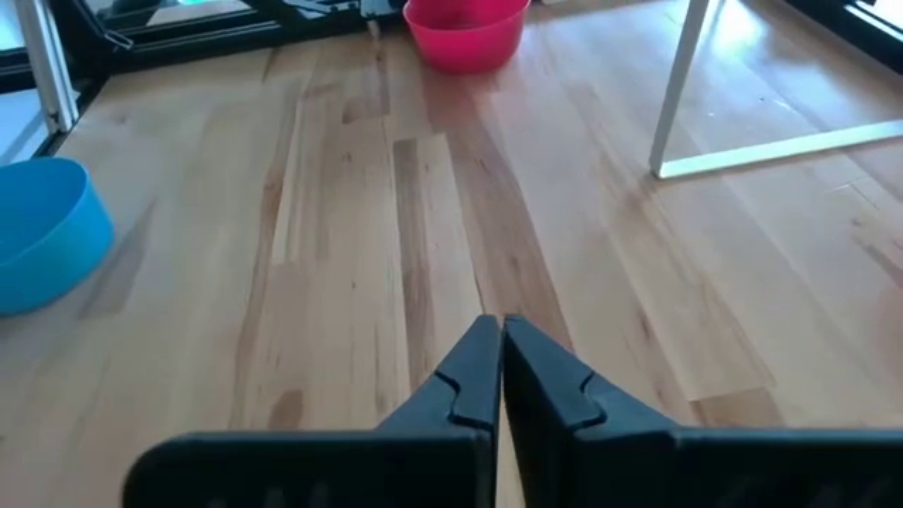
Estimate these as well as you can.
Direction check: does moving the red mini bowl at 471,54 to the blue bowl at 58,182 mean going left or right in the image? Left.
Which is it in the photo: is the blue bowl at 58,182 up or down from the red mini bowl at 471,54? Down.
